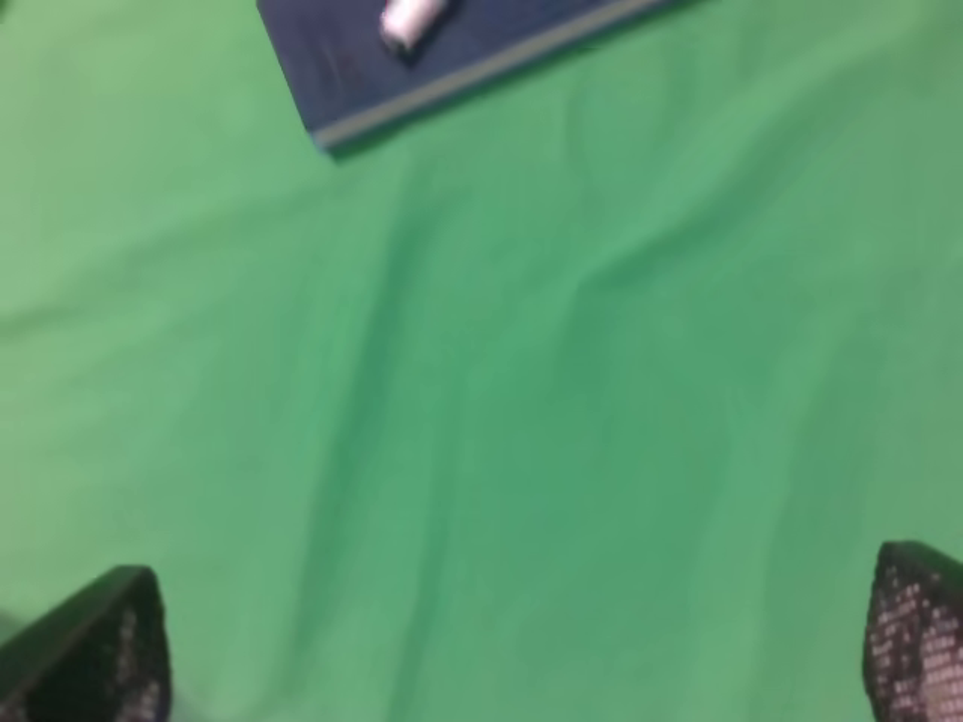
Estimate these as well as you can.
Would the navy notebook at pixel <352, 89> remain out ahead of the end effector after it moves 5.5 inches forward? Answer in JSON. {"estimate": true}
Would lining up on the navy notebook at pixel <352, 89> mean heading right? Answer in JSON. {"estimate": false}
